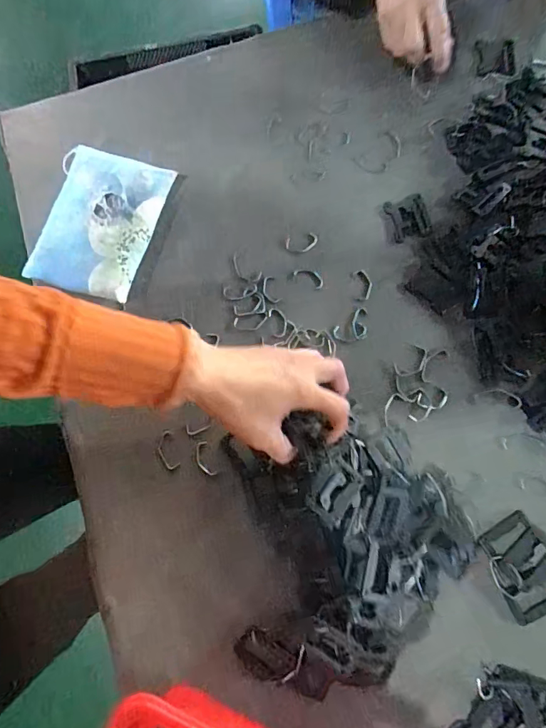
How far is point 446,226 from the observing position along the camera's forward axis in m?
0.495

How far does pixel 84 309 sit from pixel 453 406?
0.353m

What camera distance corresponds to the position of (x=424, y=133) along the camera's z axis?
1.739ft

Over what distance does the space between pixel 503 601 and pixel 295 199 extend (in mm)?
455

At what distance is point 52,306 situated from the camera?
0.276m

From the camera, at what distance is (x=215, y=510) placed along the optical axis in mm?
436

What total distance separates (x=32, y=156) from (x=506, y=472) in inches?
25.57

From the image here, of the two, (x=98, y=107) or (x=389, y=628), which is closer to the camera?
(x=389, y=628)

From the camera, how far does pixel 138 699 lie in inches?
12.23

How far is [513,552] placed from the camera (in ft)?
1.350

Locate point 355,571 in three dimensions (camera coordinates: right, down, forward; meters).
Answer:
(0.073, 0.184, 0.393)

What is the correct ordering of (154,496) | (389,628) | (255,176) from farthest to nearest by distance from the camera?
(255,176) > (154,496) > (389,628)

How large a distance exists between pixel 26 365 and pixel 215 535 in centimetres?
25.1

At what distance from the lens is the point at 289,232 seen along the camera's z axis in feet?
1.630

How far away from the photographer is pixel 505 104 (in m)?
0.526

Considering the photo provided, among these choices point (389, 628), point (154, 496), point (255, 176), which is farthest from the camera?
point (255, 176)

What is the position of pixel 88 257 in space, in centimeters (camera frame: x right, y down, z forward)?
(-19.4, -11.2, 46.6)

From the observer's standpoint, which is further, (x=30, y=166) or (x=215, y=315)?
(x=30, y=166)

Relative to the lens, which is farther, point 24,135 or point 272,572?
point 24,135

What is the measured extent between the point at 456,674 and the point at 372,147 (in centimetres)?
55.0

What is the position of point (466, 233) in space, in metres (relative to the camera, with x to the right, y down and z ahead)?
(0.213, -0.144, 0.488)

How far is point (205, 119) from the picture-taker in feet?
1.738

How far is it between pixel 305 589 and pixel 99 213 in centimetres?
43.4
